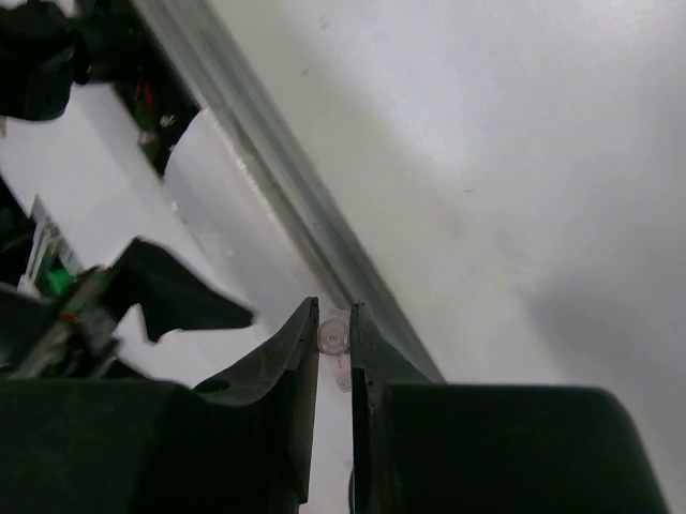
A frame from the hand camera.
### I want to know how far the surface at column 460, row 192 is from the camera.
Approximately 29.5 cm.

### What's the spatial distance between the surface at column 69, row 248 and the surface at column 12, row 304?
Approximately 61.7 cm.

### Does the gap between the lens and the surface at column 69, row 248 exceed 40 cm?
Yes.

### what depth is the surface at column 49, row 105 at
Approximately 36.1 cm.

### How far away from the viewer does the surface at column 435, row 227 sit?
Approximately 31.7 cm.

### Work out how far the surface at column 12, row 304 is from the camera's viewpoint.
Approximately 22.9 cm.

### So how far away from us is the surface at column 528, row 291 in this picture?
Approximately 29.3 cm.

